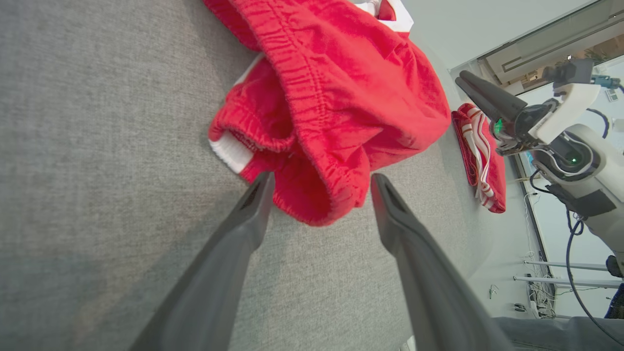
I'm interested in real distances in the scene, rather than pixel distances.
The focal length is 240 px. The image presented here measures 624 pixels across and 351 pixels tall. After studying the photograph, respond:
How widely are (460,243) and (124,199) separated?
375 mm

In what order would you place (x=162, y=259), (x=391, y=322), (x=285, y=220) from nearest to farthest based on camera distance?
(x=162, y=259) < (x=285, y=220) < (x=391, y=322)

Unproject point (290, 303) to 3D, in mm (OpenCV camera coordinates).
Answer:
(-12, 74, 128)

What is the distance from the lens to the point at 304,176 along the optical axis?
0.13m

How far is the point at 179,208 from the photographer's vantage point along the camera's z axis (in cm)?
10.0

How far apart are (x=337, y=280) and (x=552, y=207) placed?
368.5cm

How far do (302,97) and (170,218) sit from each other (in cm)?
7.4

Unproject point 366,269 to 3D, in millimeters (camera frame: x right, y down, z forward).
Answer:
(40, 74, 174)

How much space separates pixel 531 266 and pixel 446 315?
301.3cm

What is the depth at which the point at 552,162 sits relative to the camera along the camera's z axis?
25.8cm

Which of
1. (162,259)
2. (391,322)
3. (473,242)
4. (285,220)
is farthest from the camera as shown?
(473,242)

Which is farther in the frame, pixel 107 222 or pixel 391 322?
pixel 391 322

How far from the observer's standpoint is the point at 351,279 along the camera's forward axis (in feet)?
0.53

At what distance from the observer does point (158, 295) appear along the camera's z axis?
0.09 meters

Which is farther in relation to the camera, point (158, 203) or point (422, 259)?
point (158, 203)

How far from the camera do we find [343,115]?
113 millimetres

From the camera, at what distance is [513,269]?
173.1 cm

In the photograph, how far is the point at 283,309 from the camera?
126 millimetres

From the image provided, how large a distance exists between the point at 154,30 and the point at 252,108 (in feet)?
0.19

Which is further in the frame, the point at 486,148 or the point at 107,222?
the point at 486,148

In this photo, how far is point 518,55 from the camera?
321.3cm

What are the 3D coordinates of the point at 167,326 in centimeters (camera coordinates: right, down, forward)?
(-3.2, 3.5, 5.1)

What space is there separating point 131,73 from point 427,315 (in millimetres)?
135
